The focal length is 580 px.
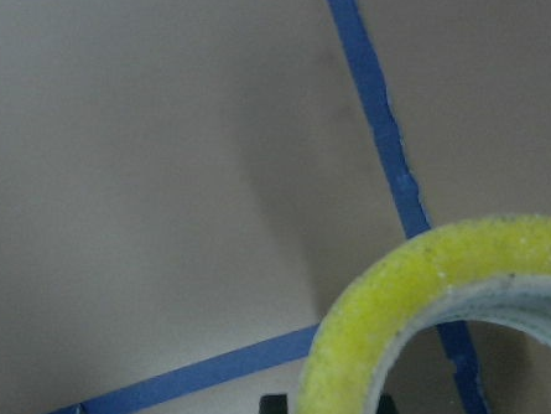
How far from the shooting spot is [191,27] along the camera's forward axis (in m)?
0.203

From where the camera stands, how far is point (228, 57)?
0.665 ft

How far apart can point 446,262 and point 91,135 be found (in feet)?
0.445

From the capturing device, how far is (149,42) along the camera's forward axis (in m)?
0.205

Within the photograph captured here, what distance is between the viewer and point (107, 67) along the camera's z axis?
20.7 cm

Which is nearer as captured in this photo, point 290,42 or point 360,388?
point 360,388

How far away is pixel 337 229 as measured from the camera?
0.202 meters

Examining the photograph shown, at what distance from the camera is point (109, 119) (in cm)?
20.8

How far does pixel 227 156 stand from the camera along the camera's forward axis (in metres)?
0.204

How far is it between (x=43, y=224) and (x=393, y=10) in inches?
5.72

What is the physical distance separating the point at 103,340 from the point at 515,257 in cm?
14.7

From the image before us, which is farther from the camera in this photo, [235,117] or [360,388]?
[235,117]

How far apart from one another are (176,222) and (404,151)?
0.275ft

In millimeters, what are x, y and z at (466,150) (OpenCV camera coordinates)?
(65, -19, 197)

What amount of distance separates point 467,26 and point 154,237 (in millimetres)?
131

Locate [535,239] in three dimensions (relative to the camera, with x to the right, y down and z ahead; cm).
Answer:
(6.1, 0.8, 13.4)

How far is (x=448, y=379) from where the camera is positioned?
7.88 inches

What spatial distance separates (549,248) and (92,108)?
156 mm

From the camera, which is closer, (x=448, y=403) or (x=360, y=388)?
(x=360, y=388)

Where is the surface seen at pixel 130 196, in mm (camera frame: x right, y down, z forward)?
(-52, -4, 208)

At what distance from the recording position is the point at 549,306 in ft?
0.486
